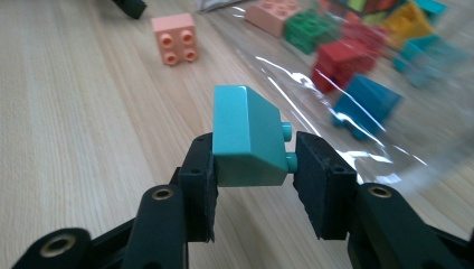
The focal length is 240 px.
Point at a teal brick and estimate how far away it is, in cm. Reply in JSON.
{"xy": [249, 137], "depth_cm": 8.4}
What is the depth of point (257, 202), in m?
0.140
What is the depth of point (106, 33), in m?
0.233
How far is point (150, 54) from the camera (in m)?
0.216
